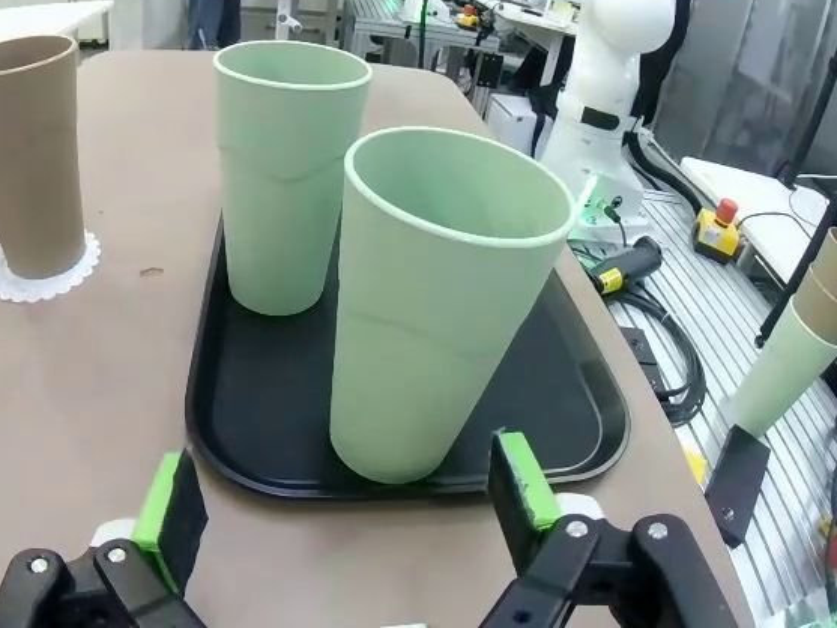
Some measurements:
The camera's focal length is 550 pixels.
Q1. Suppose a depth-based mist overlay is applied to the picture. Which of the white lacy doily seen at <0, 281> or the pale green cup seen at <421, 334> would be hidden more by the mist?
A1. The white lacy doily.

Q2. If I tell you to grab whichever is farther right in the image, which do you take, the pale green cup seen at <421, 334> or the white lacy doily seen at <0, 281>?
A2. The pale green cup.

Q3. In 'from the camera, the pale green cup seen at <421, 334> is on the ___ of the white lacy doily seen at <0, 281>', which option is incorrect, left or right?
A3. Left.

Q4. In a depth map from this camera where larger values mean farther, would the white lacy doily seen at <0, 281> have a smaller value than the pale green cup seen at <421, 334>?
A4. No.

